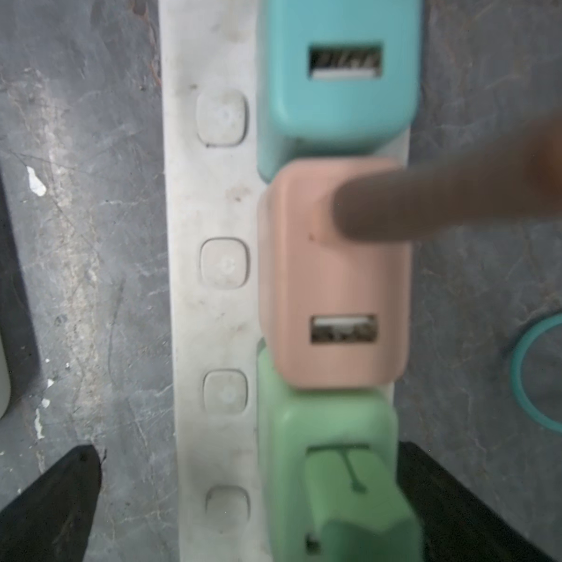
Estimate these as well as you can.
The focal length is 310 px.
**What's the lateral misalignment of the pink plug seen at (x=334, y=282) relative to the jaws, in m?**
Probably 0.017m right.

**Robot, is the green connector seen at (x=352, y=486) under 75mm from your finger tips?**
yes

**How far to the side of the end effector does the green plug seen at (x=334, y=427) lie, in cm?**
My estimate is 1.9cm right.

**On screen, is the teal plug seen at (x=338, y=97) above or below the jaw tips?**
The teal plug seen at (x=338, y=97) appears above the jaw tips in the image.

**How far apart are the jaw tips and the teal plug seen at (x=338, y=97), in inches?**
Approximately 3.6in.

